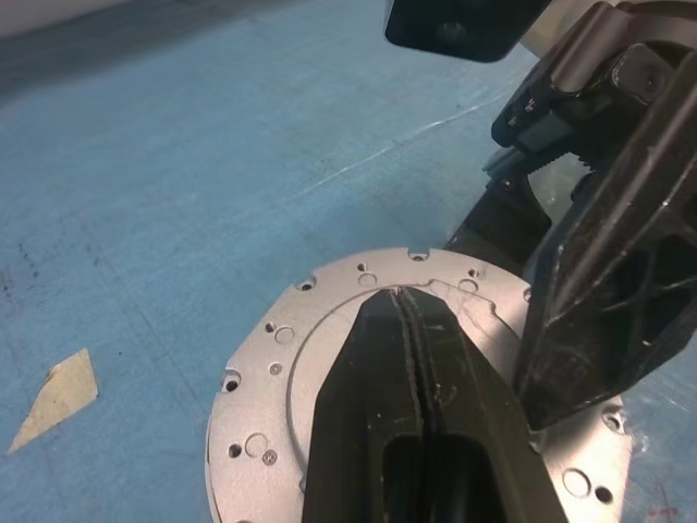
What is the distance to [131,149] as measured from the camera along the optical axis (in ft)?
0.792

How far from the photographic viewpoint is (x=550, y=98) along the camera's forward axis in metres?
0.105

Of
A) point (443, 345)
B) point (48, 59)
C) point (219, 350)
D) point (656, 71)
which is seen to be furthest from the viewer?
point (48, 59)

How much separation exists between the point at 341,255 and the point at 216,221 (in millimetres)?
63

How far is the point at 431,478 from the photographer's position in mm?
60

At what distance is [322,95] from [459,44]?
161 millimetres

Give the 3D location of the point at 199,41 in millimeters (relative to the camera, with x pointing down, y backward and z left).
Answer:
(-175, -335, 117)

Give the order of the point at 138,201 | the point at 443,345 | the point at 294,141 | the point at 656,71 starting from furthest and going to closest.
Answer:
the point at 294,141, the point at 138,201, the point at 656,71, the point at 443,345

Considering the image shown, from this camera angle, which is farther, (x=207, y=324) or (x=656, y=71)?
(x=207, y=324)

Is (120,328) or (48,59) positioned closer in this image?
(120,328)

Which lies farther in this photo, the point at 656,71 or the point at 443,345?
the point at 656,71

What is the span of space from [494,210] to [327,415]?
0.111 meters

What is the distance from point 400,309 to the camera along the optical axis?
0.280 feet

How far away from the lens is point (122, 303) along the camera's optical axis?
0.561 feet

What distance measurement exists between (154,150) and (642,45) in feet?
0.740

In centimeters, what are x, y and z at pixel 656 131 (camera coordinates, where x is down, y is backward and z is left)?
(-2.4, -7.6, -5.5)

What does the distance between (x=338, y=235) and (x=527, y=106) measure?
93 mm

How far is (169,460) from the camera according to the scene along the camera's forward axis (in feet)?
0.425

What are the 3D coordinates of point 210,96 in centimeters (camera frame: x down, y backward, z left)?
(-10.8, -27.4, 8.8)

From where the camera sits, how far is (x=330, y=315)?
0.388 feet

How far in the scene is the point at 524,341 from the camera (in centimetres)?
8.1

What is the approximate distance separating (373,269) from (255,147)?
13.7 cm

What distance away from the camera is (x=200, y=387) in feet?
0.474
